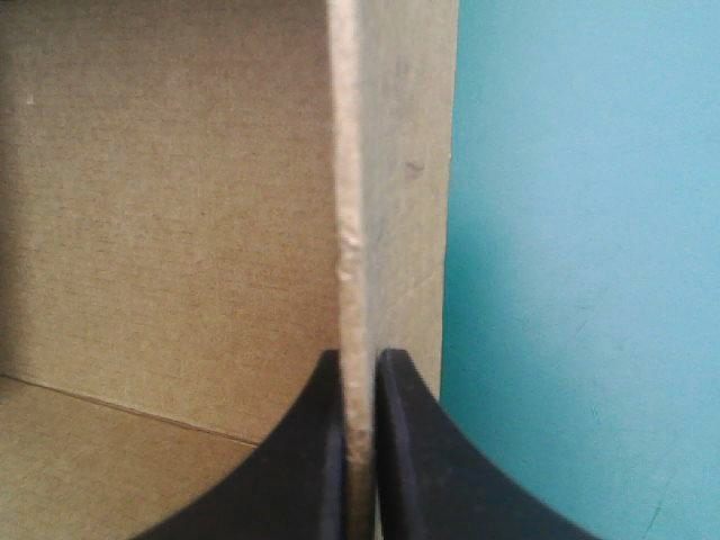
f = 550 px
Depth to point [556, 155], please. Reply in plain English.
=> The distance between the lens and point [556, 155] is 33.7 cm.
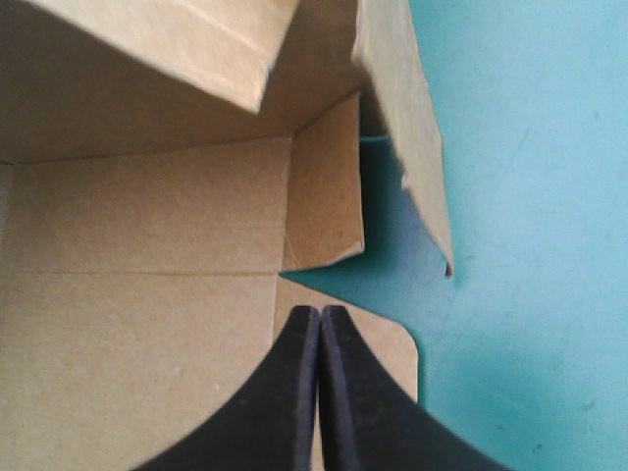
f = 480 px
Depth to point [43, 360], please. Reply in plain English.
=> The distance between the lens and point [43, 360] is 37.7 cm.
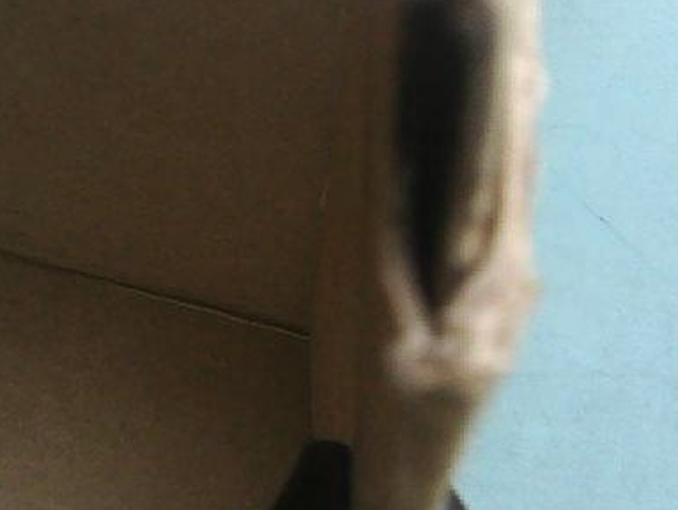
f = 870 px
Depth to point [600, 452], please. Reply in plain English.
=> The distance between the lens and point [600, 452] is 23.7 cm.
